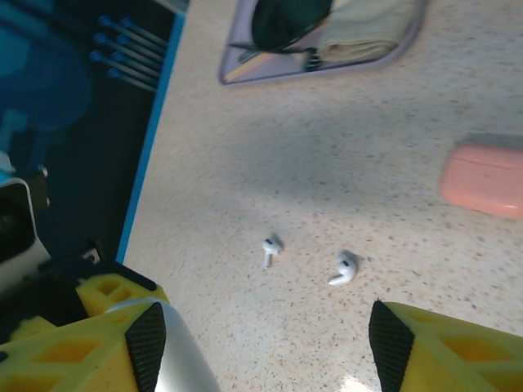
(1) What depth would a depth sensor at the camera report for the tray located at column 245, row 76? In centimetres, please. Leave out the unit.
Solution: 45.8
(2) To aim at the tray located at column 245, row 76, where should the TCP go, across and up or down? In centimetres, please.
Solution: left: 2.8; up: 2.8
